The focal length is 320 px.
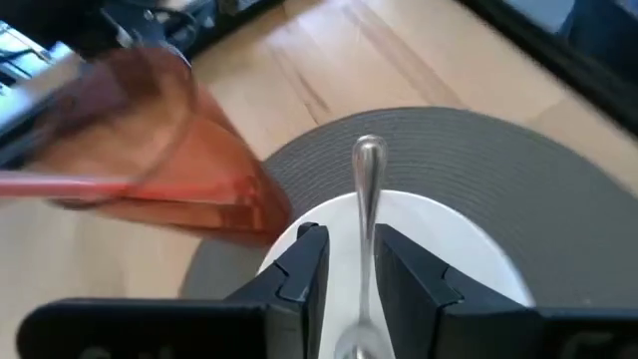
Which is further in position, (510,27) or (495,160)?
(510,27)

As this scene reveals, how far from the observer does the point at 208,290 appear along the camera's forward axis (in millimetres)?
253

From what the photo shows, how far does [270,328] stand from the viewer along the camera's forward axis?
3.5 cm

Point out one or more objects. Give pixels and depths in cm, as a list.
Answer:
- white bowl [469,248]: 17.5 cm

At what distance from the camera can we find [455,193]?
0.770 feet

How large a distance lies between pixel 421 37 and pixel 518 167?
151 millimetres

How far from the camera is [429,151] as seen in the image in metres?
0.252

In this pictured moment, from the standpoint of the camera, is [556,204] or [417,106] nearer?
[556,204]

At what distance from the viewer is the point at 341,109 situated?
0.292 meters

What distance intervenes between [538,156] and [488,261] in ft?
0.344

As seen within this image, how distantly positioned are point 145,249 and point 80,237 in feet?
0.272

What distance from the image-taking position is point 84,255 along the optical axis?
30.2 cm

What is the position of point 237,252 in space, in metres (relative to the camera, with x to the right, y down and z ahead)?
(-0.068, 0.057, 0.261)

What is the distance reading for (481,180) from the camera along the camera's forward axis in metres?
0.231

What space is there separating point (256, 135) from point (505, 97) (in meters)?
0.215

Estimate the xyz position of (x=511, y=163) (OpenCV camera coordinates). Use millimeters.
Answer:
(136, -14, 229)

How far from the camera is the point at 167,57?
5.69 inches

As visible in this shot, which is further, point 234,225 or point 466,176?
point 466,176
